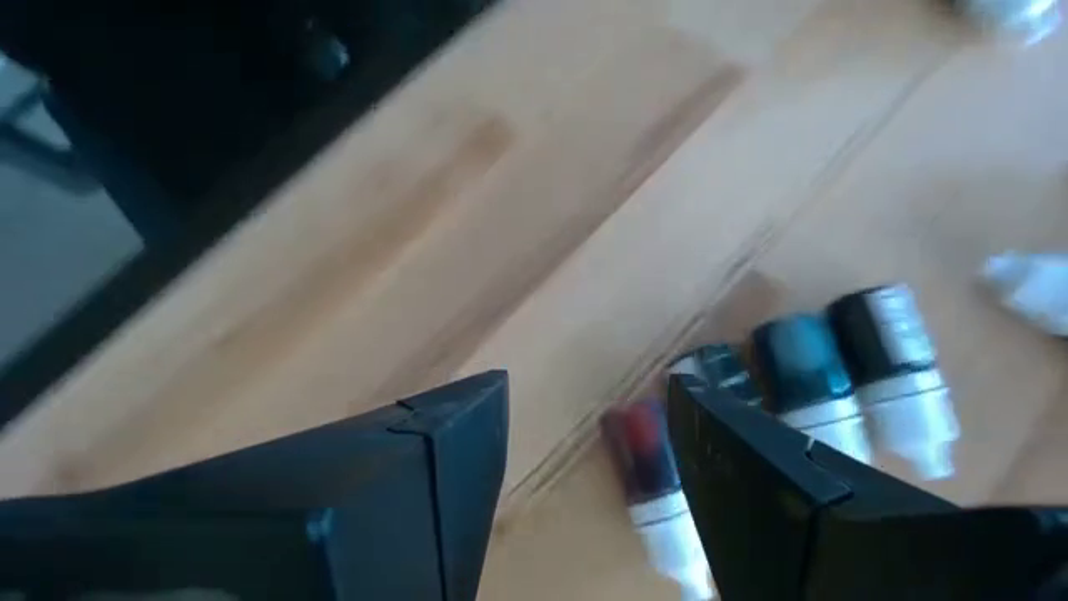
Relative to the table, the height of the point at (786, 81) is 0.00 m.
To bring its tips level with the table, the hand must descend 0.05 m.
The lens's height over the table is 0.16 m.
